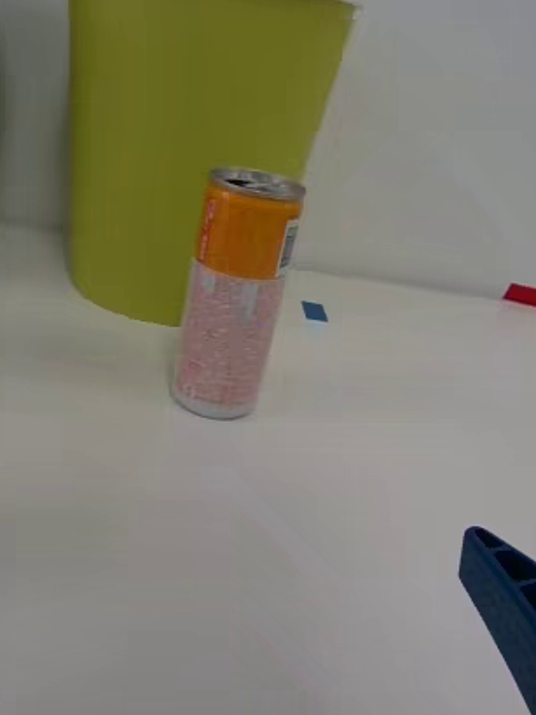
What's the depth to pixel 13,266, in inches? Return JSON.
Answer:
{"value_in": 21.1}
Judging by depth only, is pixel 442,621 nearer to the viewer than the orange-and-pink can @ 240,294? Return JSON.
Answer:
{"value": true}
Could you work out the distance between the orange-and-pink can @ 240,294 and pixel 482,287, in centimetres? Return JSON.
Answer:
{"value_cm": 41.9}
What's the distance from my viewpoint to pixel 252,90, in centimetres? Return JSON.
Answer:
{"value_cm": 42.3}
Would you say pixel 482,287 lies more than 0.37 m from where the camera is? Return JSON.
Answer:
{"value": true}
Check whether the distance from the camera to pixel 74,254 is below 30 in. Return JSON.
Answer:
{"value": true}
